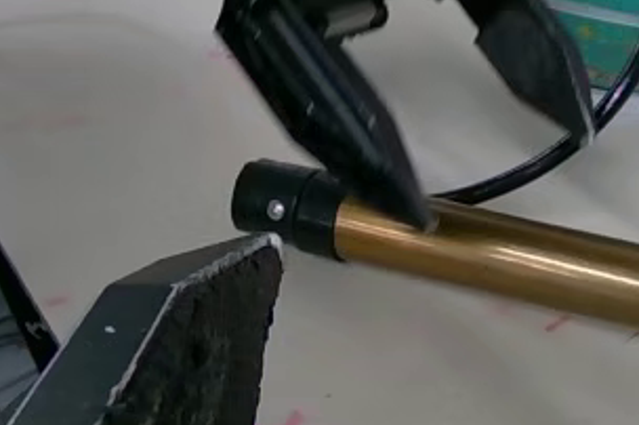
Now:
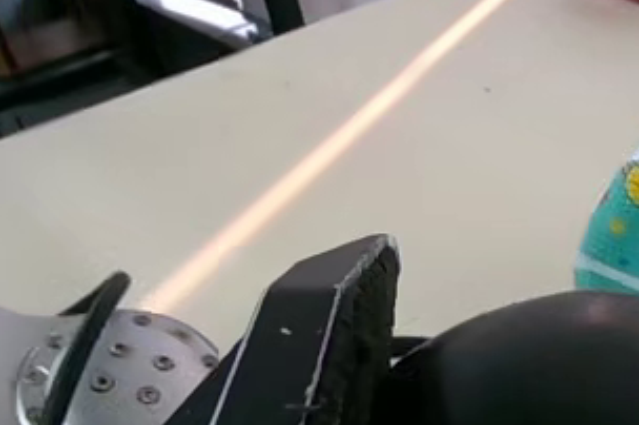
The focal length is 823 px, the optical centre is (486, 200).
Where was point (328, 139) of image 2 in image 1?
out of view
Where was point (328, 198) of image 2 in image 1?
out of view
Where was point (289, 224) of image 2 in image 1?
out of view
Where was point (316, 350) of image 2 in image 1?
on the gripper
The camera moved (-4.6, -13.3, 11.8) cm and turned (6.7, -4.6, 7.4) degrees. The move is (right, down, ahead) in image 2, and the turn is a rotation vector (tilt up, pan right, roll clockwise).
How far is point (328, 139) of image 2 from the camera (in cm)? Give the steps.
Match in image 1: out of view, so can't triangulate
Depth by eye ≈ 57.1 cm
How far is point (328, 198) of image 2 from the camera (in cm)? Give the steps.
Match in image 1: out of view, so can't triangulate
Depth by eye ≈ 50.5 cm
